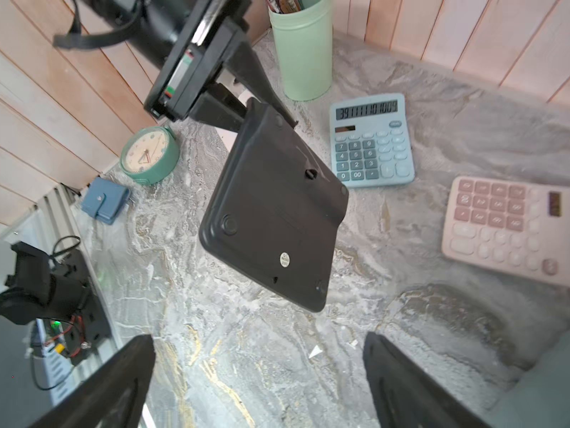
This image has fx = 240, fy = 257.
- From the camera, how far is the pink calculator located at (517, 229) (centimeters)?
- The camera is 32.6 centimeters from the pink calculator located at (517, 229).
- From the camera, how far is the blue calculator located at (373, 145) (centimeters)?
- The camera is 40.9 centimeters from the blue calculator located at (373, 145).
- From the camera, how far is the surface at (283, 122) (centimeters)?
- The camera is 17.9 centimeters from the surface at (283, 122).
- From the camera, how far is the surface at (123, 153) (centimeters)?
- The camera is 49.3 centimeters from the surface at (123, 153).
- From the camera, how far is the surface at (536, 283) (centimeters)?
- The camera is 31.7 centimeters from the surface at (536, 283).
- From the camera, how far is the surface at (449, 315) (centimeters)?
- The camera is 31.5 centimeters from the surface at (449, 315).
